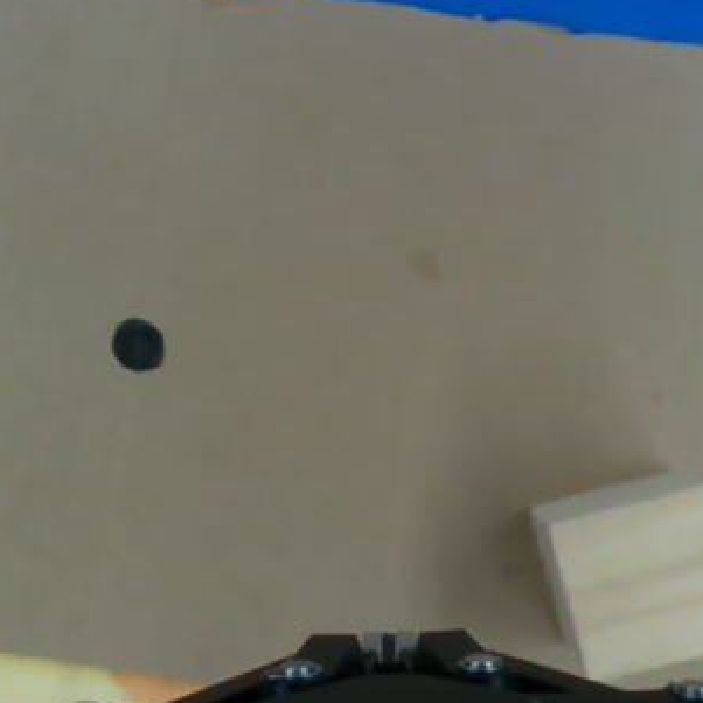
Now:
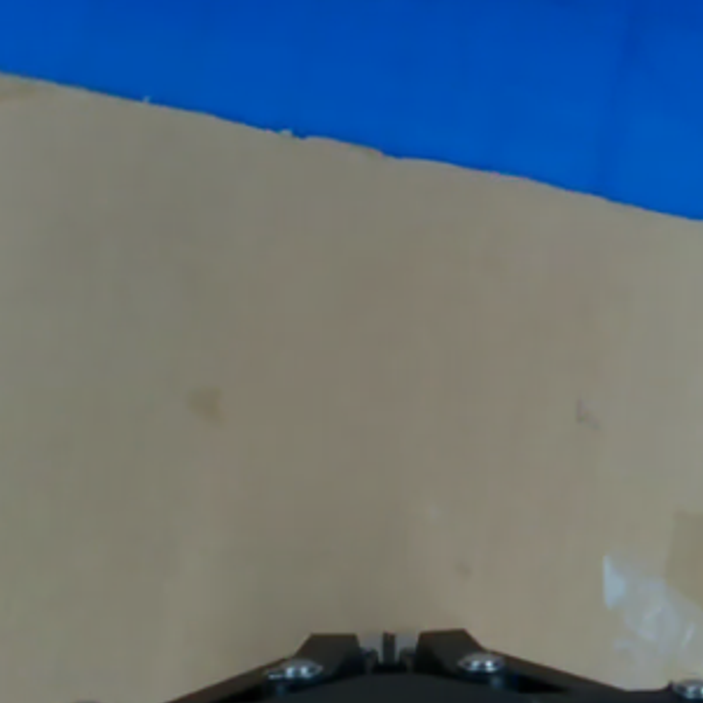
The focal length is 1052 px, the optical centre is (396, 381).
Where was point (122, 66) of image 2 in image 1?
out of view
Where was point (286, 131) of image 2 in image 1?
[478, 16]
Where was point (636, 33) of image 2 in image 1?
out of view
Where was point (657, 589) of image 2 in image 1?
out of view
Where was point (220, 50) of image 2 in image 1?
out of view
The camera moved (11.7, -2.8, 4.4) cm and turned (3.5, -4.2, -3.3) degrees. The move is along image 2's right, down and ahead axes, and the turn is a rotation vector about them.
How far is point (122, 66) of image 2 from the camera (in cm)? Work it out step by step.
Match in image 1: out of view, so can't triangulate
Estimated depth ≈ 39.5 cm
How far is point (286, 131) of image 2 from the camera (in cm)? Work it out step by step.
Match in image 1: (478, 16)
Lens distortion: small
With the camera's turn undone = (478, 16) rotated by (-3.5, 4.2, 3.3) degrees = (573, 91)
Disparity in x = 573 − 286 = 287 px
Pixels from centre = 573 − 396 = 177 px
Depth = (focal length × move right − pixels from centre × move ahead) ÷ disparity = (1052 × 11.7 − 177 × 4.4) ÷ 287 = (12308.4 − 778.8) ÷ 287 = 11529.6 ÷ 287 = 40.2 cm
